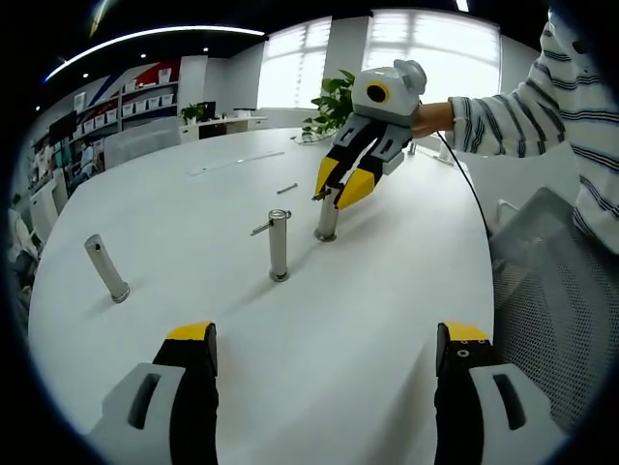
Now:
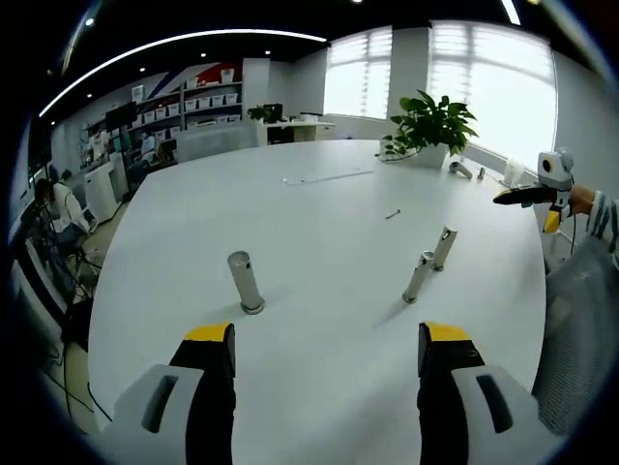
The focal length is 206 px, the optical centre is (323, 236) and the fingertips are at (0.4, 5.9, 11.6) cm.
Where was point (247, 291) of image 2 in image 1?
[108, 276]
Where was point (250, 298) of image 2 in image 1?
[113, 284]
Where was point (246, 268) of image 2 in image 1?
[96, 249]
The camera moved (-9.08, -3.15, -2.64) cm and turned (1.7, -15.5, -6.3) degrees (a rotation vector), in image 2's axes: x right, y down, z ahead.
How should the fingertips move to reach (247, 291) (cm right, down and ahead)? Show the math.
Match in image 1: (108, 276)
Lens distortion: too large to triangulate
Depth: about 17.4 cm
Right of the camera: about -6.9 cm
Down from the camera: about 5.0 cm
Offset = (right, down, depth) - fingertips = (-6.9, 5.0, 17.4) - (0.4, 5.9, 11.6) = (-7.3, -0.9, 5.8) cm
Would closing now pinch that exact spot? no
